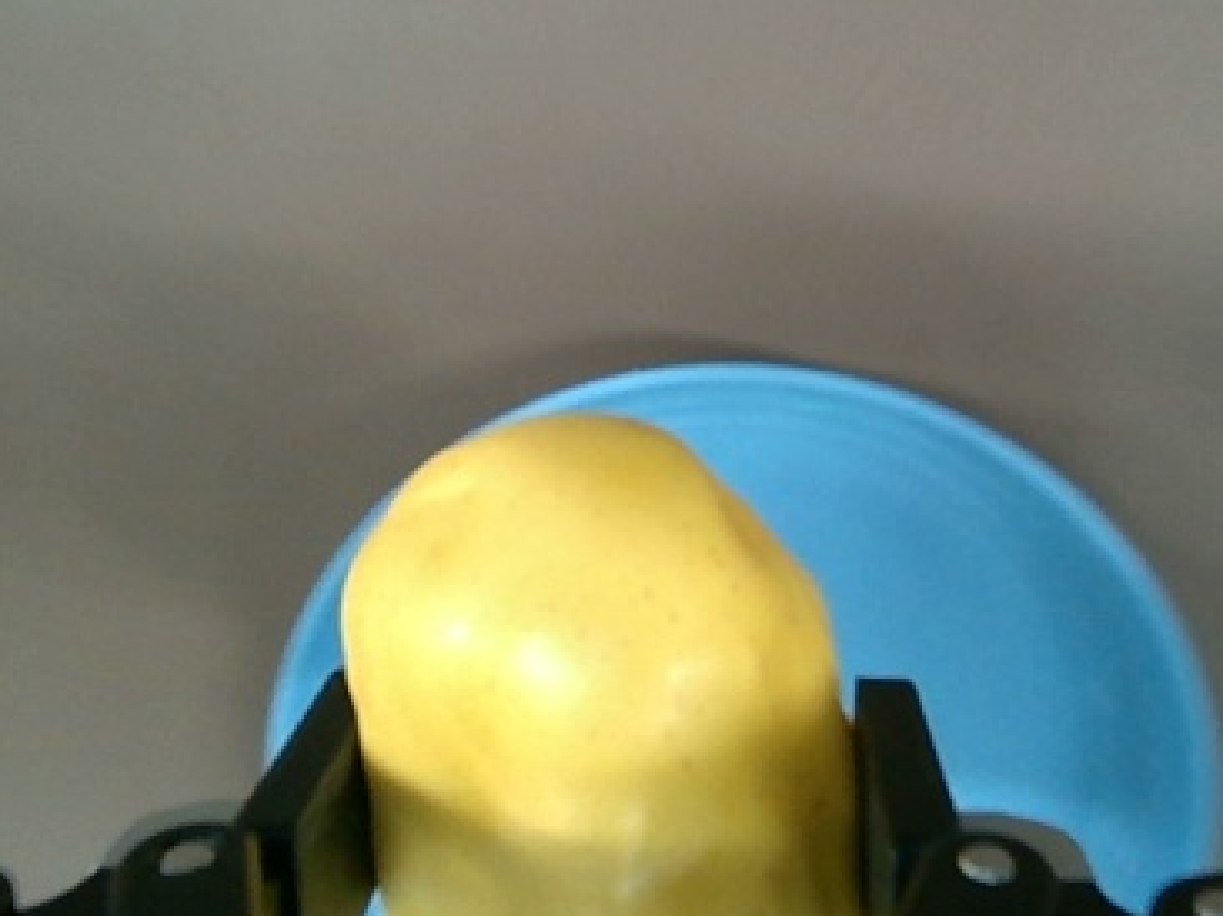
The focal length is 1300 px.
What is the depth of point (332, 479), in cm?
28.3
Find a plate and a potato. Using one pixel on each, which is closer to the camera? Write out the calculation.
Plate: pixel (970, 573), depth: about 27.4 cm
Potato: pixel (586, 646), depth: about 12.5 cm
Compare the depths: 12.5 < 27.4
Answer: potato
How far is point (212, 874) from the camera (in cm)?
11.2
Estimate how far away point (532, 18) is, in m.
0.260
